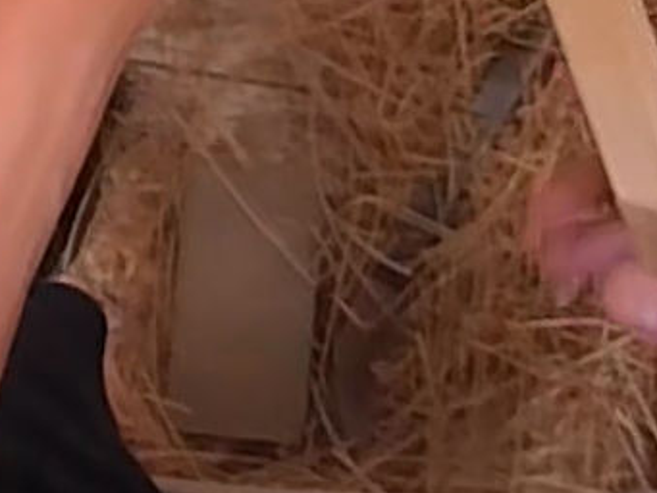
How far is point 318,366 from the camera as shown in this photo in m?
0.946

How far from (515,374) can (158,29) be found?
1.257 feet

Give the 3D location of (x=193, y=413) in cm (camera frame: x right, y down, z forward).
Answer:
(-10.3, 12.7, 94.5)

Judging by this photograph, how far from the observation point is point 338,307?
94.5 cm

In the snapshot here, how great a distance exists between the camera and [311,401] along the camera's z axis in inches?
37.27

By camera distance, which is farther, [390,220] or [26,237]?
[390,220]

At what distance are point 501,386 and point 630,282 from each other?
0.603 meters

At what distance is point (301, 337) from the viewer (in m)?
0.941

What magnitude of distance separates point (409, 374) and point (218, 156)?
22.0cm

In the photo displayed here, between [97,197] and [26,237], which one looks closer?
[26,237]

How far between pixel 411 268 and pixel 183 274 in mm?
169

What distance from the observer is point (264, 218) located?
92.9cm

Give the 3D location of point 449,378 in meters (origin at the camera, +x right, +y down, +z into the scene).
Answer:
(0.089, 0.098, 0.942)

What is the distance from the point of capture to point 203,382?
0.947 meters

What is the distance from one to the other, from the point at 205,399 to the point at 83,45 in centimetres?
62.8

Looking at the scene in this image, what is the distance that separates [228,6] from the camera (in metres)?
0.964

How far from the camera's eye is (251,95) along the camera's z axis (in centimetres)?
98.6

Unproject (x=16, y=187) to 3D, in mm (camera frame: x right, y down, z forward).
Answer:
(-92, -17, 362)

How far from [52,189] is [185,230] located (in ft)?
1.849

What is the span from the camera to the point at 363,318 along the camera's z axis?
3.093 ft

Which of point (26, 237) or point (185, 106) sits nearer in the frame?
point (26, 237)
